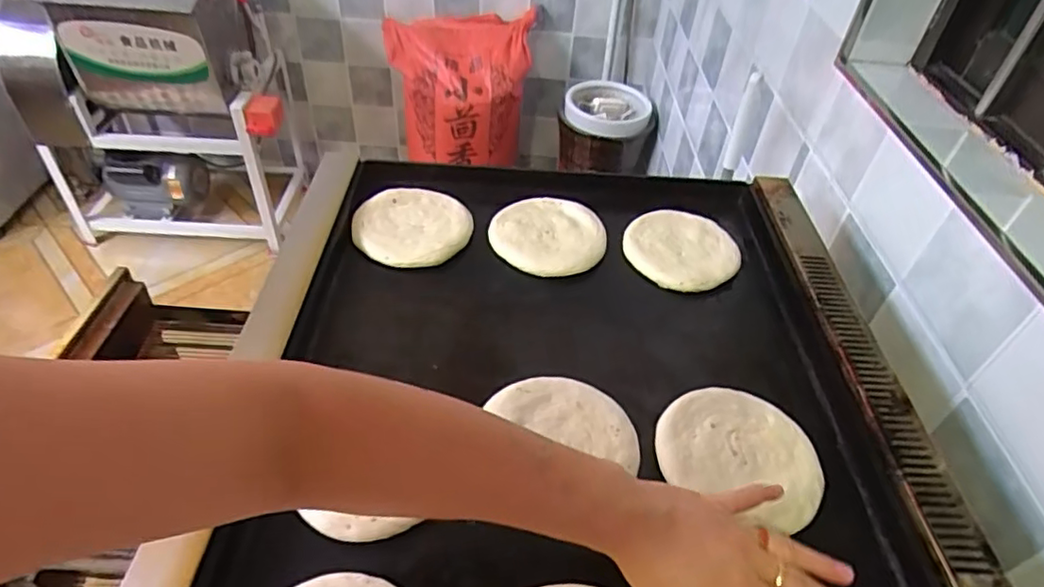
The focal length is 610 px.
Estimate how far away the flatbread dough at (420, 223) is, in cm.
68.7
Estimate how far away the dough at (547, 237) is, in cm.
69.4
